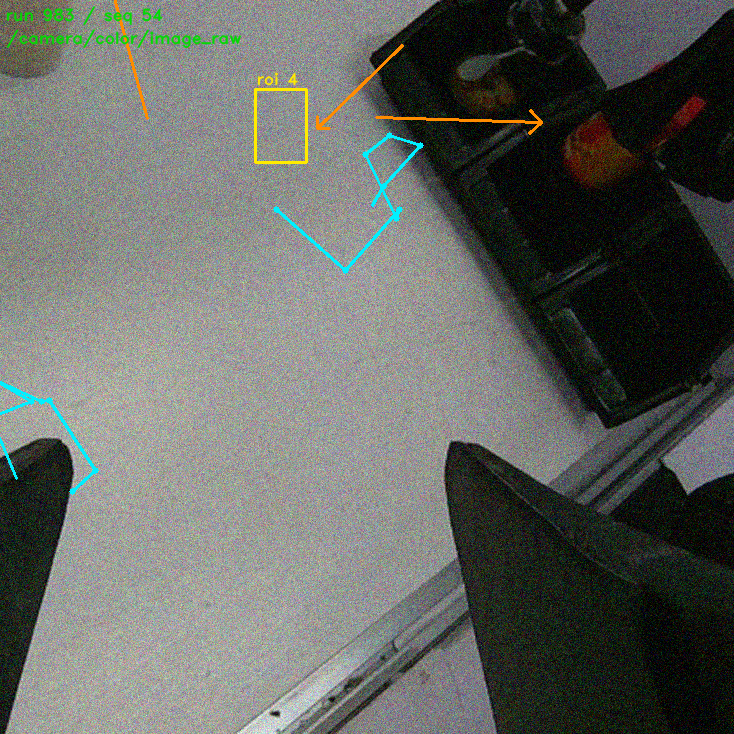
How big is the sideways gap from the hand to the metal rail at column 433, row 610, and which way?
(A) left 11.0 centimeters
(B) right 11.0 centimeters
(B) right 11.0 centimeters
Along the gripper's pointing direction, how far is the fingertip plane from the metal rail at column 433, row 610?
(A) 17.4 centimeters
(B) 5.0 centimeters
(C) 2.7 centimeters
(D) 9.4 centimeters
(D) 9.4 centimeters
